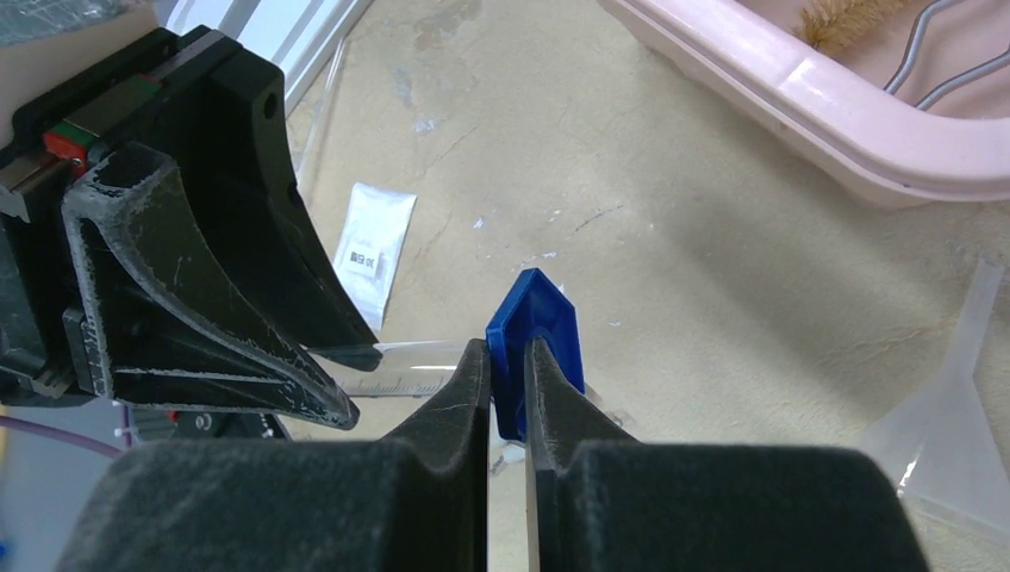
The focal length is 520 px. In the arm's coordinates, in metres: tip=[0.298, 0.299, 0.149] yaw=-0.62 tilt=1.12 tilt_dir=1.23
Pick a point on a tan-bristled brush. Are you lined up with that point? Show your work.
Tan-bristled brush: at (829, 38)
Spot straight below the gripper: (643, 358)
Gap right in the image ~ 0.095 m
Gap up in the image ~ 0.139 m
Image right, in the arm's axes = (cos(yaw), sin(yaw)) = (cos(-0.62), sin(-0.62)) = (0.814, -0.581)
Image up, in the arm's axes = (-sin(yaw), cos(yaw)) = (0.581, 0.814)
Move = gap right * image right + gap up * image up = 0.095 * (0.814, -0.581) + 0.139 * (0.581, 0.814) = (0.158, 0.058) m
Goal = tip + move = (0.298, 0.299) + (0.158, 0.058) = (0.456, 0.357) m
Length of the move = sqrt(0.158**2 + 0.058**2) = 0.168 m
Lined up (within 0.02 m)? 0.168 >= 0.02, so no
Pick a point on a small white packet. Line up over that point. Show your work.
Small white packet: at (380, 209)
Spot straight below the gripper: (643, 358)
Gap right in the image ~ -0.181 m
Gap up in the image ~ 0.108 m
Image right, in the arm's axes = (cos(yaw), sin(yaw)) = (cos(-0.62), sin(-0.62)) = (0.814, -0.581)
Image up, in the arm's axes = (-sin(yaw), cos(yaw)) = (0.581, 0.814)
Move = gap right * image right + gap up * image up = -0.181 * (0.814, -0.581) + 0.108 * (0.581, 0.814) = (-0.085, 0.193) m
Goal = tip + move = (0.298, 0.299) + (-0.085, 0.193) = (0.213, 0.492) m
Length of the move = sqrt((-0.085)**2 + 0.193**2) = 0.211 m
Already lined up (within 0.02 m)? 0.211 >= 0.02, so no
